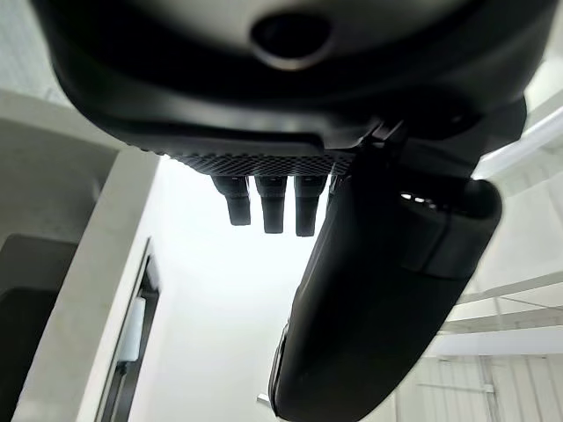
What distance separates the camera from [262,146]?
0.068 m

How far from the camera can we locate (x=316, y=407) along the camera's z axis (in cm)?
8.7

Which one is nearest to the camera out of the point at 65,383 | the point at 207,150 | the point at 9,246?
the point at 207,150

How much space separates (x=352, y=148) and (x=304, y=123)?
0.019m

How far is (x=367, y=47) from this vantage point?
0.052m

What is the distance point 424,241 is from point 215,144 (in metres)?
0.056

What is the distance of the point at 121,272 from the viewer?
30.3 cm

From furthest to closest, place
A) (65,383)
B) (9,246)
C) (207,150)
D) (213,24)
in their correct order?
(9,246), (65,383), (207,150), (213,24)

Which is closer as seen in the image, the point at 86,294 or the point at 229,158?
the point at 229,158

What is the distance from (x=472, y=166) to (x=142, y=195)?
0.370 meters

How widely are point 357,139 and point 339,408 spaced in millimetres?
84

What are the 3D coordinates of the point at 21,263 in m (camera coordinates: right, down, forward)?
(-0.367, 0.057, 0.356)

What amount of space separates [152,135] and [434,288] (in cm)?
7.9

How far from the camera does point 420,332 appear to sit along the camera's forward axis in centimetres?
7.3

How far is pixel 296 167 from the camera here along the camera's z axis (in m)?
0.087

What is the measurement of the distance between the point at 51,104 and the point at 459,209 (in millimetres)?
478

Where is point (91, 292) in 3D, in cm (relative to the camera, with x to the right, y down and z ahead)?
(-21.9, 7.7, 28.8)

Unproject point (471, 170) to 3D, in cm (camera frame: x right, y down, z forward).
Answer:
(4.1, -1.2, 6.2)

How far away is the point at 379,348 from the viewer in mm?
75

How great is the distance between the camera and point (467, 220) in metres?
0.060

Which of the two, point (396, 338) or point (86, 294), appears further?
point (86, 294)

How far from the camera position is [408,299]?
0.227 feet

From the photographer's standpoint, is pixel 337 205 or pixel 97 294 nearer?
pixel 337 205
